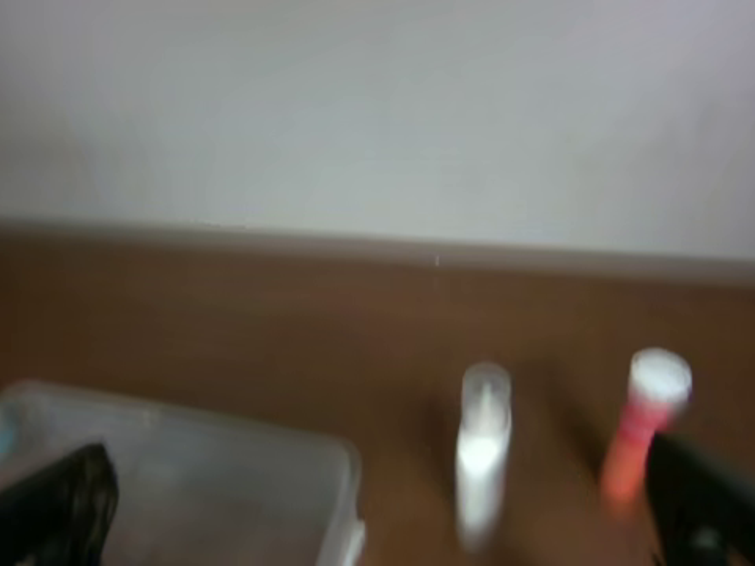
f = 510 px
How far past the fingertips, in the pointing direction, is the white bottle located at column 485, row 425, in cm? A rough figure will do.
19cm
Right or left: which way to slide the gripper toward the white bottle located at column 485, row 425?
Right
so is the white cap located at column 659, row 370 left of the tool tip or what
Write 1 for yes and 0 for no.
0
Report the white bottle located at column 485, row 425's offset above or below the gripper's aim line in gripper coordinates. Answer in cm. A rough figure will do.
Down 15cm
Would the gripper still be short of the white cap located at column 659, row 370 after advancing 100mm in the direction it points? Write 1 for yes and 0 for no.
1
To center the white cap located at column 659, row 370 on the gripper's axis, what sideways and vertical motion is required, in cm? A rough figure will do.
Right 19cm, then down 12cm
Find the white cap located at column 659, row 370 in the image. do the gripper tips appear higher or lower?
Lower
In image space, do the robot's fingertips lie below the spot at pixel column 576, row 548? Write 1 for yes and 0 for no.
0
